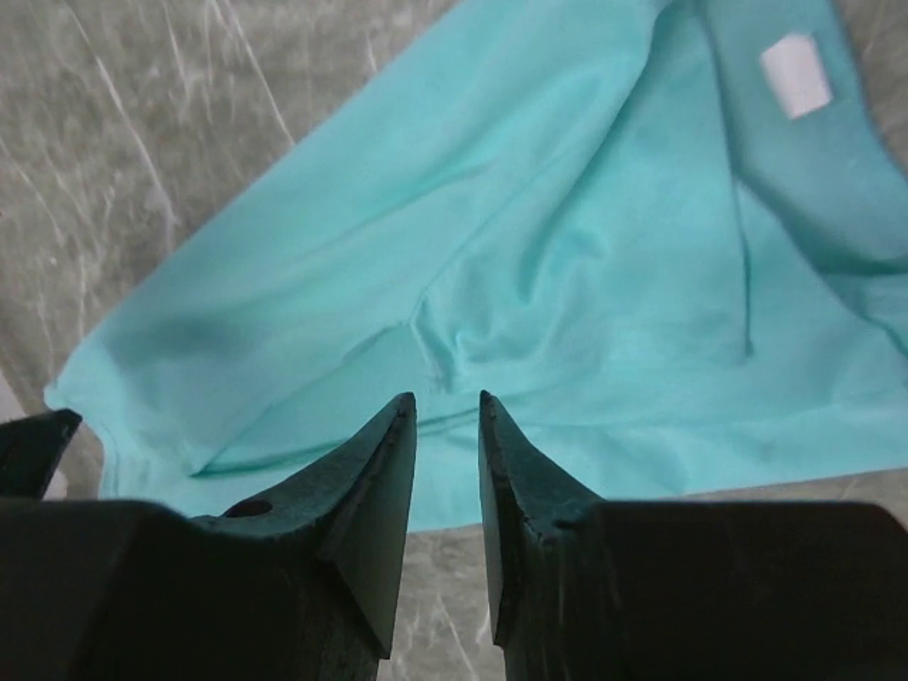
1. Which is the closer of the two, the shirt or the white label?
Looks like the white label.
